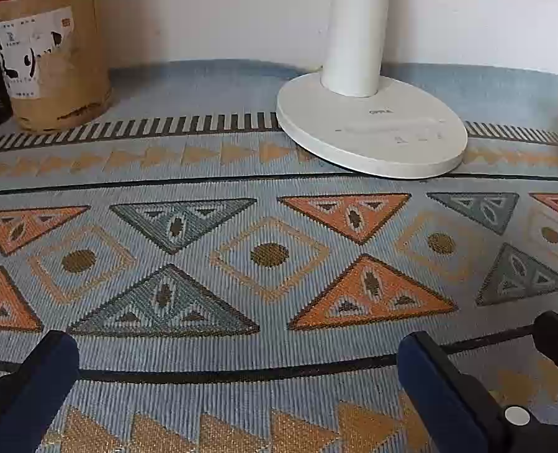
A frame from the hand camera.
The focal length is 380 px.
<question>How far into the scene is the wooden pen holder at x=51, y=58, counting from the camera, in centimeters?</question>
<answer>~23.0cm</answer>
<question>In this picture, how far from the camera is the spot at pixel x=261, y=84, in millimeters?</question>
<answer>~338mm</answer>
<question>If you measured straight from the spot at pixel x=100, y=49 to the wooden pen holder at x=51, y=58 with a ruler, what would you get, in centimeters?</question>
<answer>~4.9cm</answer>
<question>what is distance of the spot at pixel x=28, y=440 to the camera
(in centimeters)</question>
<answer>~6.5cm</answer>
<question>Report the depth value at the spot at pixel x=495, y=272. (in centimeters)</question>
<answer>~19.3cm</answer>
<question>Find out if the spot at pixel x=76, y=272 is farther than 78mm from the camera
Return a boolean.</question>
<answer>True</answer>
